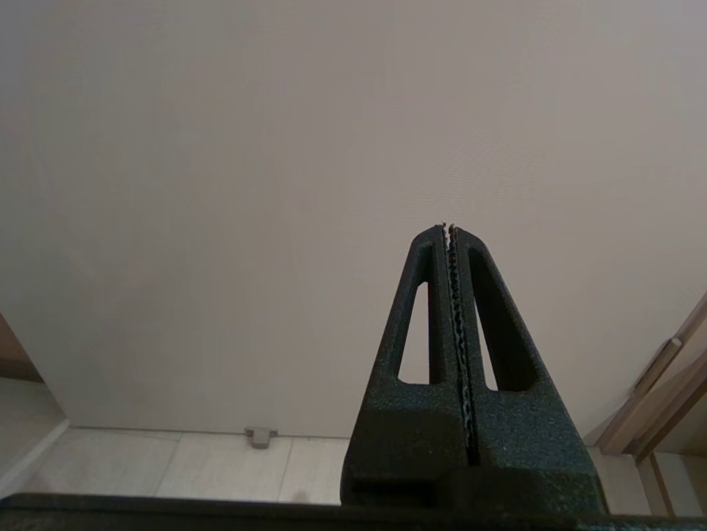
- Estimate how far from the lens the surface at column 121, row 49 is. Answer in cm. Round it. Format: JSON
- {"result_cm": 44}
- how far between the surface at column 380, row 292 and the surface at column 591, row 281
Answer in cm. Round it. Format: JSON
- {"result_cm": 28}
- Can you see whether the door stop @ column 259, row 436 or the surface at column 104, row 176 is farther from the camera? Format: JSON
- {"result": "door stop @ column 259, row 436"}
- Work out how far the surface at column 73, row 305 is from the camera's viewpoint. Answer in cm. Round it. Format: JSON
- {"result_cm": 68}
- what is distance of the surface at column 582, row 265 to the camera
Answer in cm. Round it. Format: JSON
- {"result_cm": 57}
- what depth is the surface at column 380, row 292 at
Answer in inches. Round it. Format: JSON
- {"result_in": 25}
